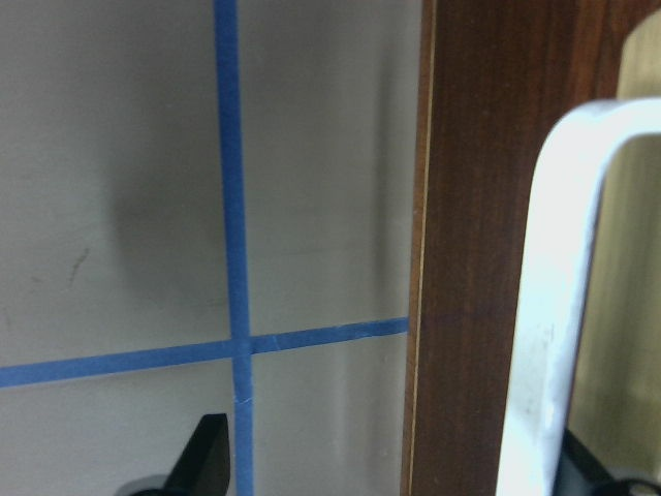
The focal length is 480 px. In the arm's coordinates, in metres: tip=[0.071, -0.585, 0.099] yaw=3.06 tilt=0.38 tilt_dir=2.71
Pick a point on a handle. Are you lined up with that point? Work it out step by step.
Handle: at (579, 149)
Spot straight below the gripper: (287, 314)
Error right in the picture ≈ 0.038 m
Error up in the picture ≈ 0.088 m
Picture right, in the arm's axes = (cos(yaw), sin(yaw)) = (cos(3.06), sin(3.06)) = (-0.997, 0.082)
Picture up, in the arm's axes = (-sin(yaw), cos(yaw)) = (-0.082, -0.997)
Move = error right * picture right + error up * picture up = 0.038 * (-0.997, 0.082) + 0.088 * (-0.082, -0.997) = (-0.045, -0.085) m
New position = tip + move = (0.071, -0.585) + (-0.045, -0.085) = (0.026, -0.670) m
Distance to move = sqrt((-0.045)^2 + (-0.085)^2) = 0.096 m
Lined up (within 0.02 m)? 0.096 >= 0.02, so no
